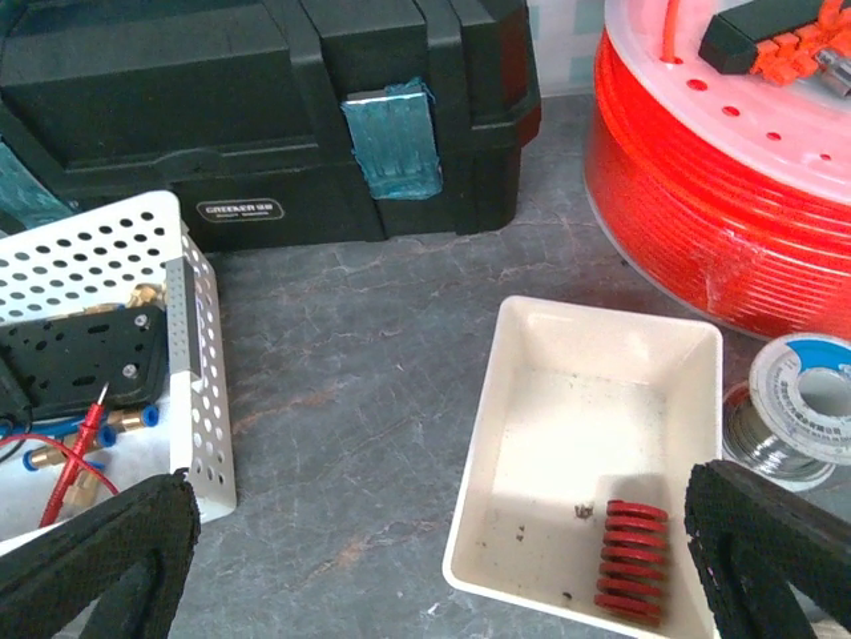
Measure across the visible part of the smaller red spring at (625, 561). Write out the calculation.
True size ≈ 2.5 cm
Edge pixels: (603, 559), (657, 566)
Apparent size = √((657 - 603)² + (566 - 559)²) = 54 px
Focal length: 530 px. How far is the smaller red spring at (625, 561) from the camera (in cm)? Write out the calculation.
Distance from the camera = focal length × true size / apparent size = 530 × 2.5 / 54 = 24.5 cm
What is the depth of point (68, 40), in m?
0.28
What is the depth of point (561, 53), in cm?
47.8
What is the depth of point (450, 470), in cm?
31.3
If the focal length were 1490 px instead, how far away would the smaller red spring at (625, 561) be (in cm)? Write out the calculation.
Distance from the camera = focal length × true size / apparent size = 1490 × 2.5 / 54 = 69.0 cm
